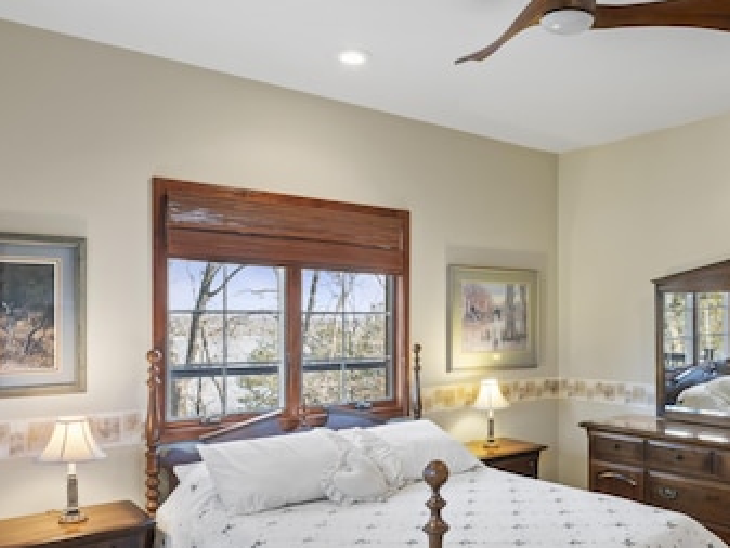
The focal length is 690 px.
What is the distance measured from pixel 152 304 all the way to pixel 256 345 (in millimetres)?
611

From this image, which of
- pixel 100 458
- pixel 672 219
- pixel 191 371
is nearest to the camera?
pixel 100 458

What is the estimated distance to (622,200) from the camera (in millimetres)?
4955

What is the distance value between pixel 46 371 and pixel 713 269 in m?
3.82

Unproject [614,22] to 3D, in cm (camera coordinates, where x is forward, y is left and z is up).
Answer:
(257, -93, 92)

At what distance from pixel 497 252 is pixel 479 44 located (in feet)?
6.17

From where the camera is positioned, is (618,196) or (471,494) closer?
(471,494)

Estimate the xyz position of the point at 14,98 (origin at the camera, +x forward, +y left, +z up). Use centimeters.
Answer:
(350, 156, 77)

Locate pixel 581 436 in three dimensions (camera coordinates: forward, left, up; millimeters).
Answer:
(5089, -1673, -1251)

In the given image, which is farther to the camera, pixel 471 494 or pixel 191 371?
pixel 191 371

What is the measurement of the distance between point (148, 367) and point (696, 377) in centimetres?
332

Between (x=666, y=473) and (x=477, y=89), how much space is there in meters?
2.54

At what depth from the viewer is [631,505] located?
289cm

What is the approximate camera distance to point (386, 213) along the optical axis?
4.53 m

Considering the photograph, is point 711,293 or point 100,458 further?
point 711,293

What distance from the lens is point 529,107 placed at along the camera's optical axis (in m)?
4.39

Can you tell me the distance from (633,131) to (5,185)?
3.78m

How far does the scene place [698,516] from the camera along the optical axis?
12.1 ft

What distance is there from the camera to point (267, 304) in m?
4.11

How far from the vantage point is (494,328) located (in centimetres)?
498

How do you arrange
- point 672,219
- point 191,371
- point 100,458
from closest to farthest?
1. point 100,458
2. point 191,371
3. point 672,219

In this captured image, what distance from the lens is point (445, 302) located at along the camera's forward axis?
4.74 metres

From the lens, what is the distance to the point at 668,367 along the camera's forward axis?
445cm
